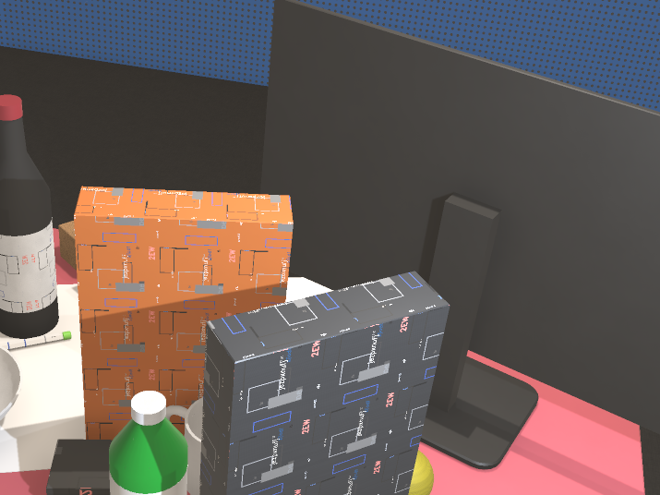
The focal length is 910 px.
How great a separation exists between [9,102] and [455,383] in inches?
23.23

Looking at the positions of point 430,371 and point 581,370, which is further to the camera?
point 581,370

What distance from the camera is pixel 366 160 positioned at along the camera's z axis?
3.346 ft

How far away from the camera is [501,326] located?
3.344 ft

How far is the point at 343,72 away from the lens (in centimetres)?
98.7

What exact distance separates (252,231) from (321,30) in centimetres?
25.7

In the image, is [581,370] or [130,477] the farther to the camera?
[581,370]

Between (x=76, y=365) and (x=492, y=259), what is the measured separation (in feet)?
1.673

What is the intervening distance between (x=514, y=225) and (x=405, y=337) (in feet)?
0.891

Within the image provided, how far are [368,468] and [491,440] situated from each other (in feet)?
0.928

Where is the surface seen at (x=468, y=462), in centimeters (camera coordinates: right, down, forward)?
(15.6, 24.1, 102.2)

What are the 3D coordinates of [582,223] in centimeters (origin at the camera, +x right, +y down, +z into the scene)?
(25.4, -2.4, 91.4)

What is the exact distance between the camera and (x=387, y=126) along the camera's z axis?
0.987m

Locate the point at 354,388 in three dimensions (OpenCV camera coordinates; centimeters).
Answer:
(2.0, 11.5, 74.1)

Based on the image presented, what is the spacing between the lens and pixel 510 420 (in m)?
1.081

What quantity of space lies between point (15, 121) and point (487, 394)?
635mm

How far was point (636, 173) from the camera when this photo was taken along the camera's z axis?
862 millimetres

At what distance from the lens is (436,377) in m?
1.066

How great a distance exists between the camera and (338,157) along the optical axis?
3.409 feet

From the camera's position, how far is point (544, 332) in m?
0.993
